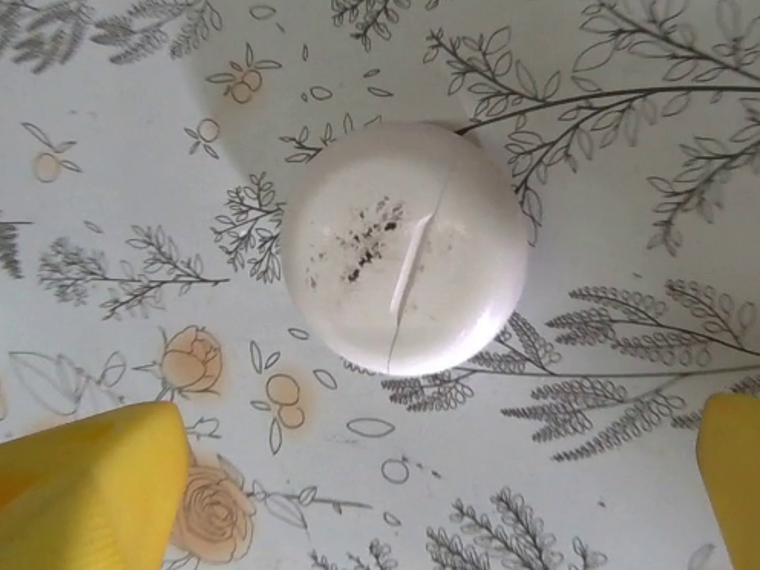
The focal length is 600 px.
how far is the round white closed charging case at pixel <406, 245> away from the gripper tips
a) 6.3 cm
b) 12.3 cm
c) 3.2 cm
c
